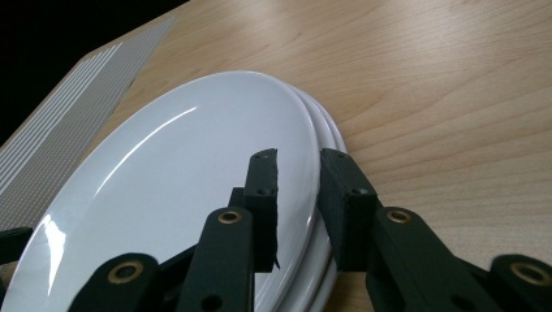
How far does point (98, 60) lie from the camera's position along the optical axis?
0.56m

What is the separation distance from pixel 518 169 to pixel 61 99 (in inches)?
24.85

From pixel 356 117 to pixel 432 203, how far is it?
0.215ft

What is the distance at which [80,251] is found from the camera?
185 mm

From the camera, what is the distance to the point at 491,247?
0.331 feet

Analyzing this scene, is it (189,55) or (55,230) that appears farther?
(189,55)

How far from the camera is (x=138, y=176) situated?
0.692 feet

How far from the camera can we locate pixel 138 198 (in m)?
0.20

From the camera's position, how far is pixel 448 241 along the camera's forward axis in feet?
0.35

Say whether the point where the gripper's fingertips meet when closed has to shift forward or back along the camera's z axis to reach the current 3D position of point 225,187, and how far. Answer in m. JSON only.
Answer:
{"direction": "forward", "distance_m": 0.057}

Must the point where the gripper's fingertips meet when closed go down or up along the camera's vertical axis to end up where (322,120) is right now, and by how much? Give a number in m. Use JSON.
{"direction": "up", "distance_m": 0.023}

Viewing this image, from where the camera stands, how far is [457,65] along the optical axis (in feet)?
0.50

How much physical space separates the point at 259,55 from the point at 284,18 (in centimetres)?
5.3

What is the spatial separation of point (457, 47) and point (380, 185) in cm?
9.6

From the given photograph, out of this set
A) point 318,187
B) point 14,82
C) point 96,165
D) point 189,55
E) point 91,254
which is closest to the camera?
point 318,187

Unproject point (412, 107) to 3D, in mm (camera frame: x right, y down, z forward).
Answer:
(73, -26, 151)

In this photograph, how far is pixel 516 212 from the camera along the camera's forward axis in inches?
4.06

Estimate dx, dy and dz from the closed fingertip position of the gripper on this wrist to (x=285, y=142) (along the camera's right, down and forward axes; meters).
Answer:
(-0.004, -0.013, 0.032)

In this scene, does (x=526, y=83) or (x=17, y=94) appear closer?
(x=526, y=83)

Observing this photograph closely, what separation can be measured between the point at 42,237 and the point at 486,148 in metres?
0.26

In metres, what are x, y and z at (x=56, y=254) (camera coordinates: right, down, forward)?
(-0.144, 0.065, 0.184)

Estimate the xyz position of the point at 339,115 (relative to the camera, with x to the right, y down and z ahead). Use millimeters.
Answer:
(39, -25, 172)

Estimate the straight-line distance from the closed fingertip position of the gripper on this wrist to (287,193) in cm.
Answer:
1.2

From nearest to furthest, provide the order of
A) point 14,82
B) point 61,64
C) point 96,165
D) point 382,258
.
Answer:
point 382,258 → point 96,165 → point 14,82 → point 61,64

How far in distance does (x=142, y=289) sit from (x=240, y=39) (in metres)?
0.29

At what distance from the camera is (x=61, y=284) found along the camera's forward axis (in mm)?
171
